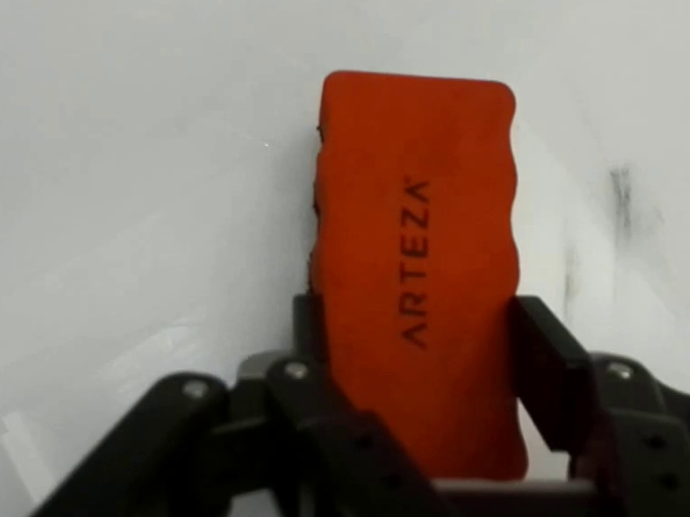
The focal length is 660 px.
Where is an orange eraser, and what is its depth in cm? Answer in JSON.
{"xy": [419, 234], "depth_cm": 16.7}
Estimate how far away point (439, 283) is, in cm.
16.4
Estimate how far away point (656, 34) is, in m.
0.231
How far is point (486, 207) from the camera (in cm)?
17.0
